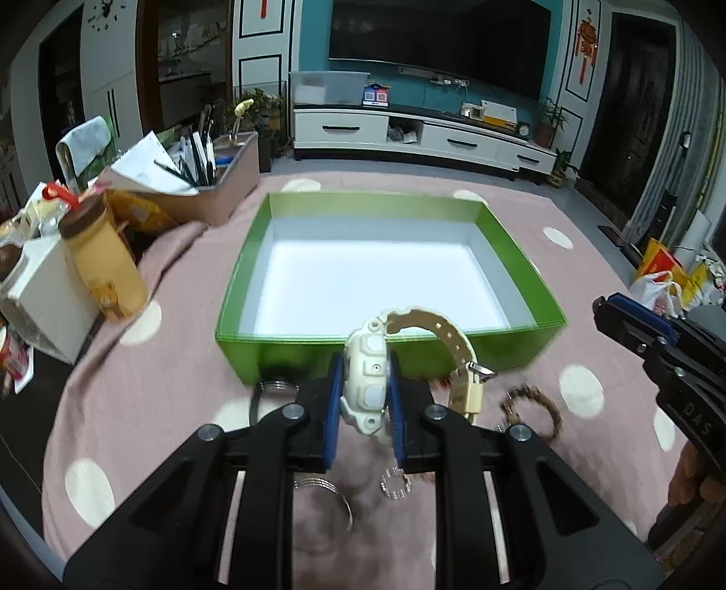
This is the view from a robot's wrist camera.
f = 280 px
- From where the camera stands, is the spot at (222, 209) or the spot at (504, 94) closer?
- The spot at (222, 209).
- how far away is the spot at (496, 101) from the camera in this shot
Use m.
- Roughly 1.65 m.
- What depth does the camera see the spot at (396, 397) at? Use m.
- Roughly 0.08 m.
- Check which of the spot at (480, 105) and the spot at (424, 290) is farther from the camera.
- The spot at (480, 105).
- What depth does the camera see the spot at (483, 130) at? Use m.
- Roughly 1.58 m.
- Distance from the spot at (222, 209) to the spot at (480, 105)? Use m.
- Roughly 2.17 m.
